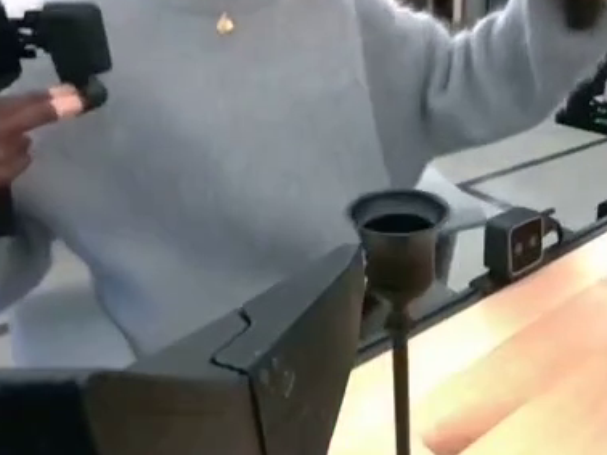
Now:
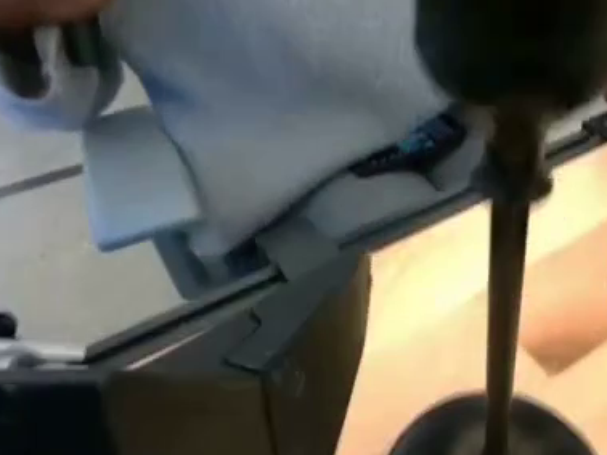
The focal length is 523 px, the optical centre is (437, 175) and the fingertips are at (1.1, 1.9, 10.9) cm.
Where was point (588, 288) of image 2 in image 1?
[475, 400]
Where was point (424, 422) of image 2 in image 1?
out of view
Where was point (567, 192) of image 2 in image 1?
[456, 333]
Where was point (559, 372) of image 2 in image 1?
out of view
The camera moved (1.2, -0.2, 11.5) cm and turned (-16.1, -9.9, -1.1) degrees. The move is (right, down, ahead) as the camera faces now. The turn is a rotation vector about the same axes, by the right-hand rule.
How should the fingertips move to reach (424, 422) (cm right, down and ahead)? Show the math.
In image 1: out of view, so can't triangulate
Depth ≈ 18.3 cm
Right of the camera = (x - centre x) × depth / focal length = (424 - 437) × 18.3 / 523 = -0.5 cm
Down from the camera = (y - centre y) × depth / focal length = (422 - 175) × 18.3 / 523 = 8.6 cm
From the fingertips = (right, down, depth) - fingertips = (-0.5, 8.6, 18.3) - (1.1, 1.9, 10.9) = (-1.6, 6.7, 7.4) cm
Between the fingers? no
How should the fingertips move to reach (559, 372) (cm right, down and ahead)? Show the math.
In image 1: out of view, so can't triangulate
Depth ≈ 19.8 cm
Right of the camera = (x - centre x) × depth / focal length = (559 - 437) × 19.8 / 523 = 4.6 cm
Down from the camera = (y - centre y) × depth / focal length = (372 - 175) × 19.8 / 523 = 7.5 cm
From the fingertips = (right, down, depth) - fingertips = (4.6, 7.5, 19.8) - (1.1, 1.9, 10.9) = (3.5, 5.6, 8.9) cm
Between the fingers? no
